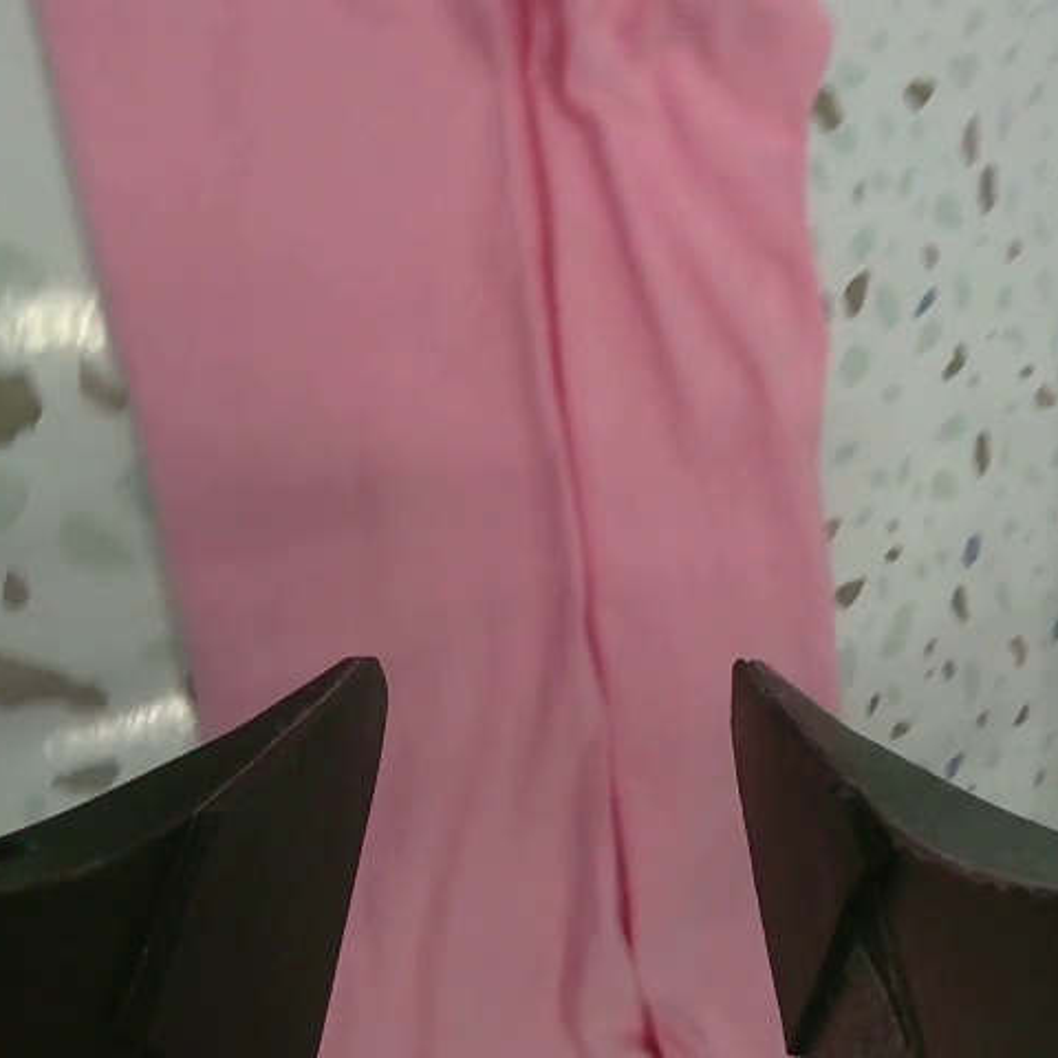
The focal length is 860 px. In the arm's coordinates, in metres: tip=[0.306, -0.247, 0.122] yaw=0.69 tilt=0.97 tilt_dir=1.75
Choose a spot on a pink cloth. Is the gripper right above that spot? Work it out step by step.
Pink cloth: at (463, 296)
Spot straight below the gripper: (349, 615)
Gap right in the image ~ 0.031 m
Gap up in the image ~ 0.088 m
Image right, in the arm's axes = (cos(yaw), sin(yaw)) = (cos(0.69), sin(0.69)) = (0.771, 0.637)
Image up, in the arm's axes = (-sin(yaw), cos(yaw)) = (-0.637, 0.771)
Move = gap right * image right + gap up * image up = 0.031 * (0.771, 0.637) + 0.088 * (-0.637, 0.771) = (-0.032, 0.088) m
New position = tip + move = (0.306, -0.247) + (-0.032, 0.088) = (0.274, -0.159) m
Distance to move = sqrt((-0.032)**2 + 0.088**2) = 0.094 m
Lined up (within 0.02 m)? 0.094 >= 0.02, so no
